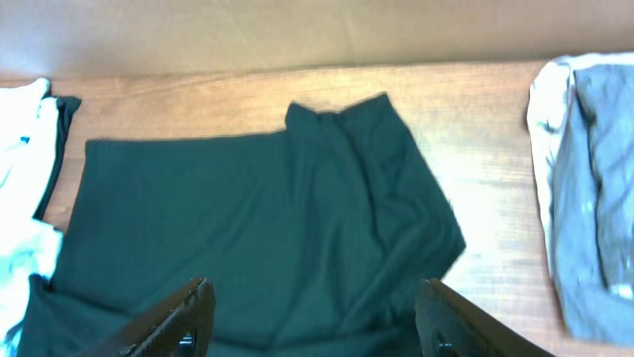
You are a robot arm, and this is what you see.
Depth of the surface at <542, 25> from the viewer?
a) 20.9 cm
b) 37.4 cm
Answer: b
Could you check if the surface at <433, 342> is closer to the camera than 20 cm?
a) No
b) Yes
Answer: b
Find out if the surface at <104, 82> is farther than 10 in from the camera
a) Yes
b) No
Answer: a
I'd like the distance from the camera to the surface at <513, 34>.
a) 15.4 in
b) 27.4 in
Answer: a
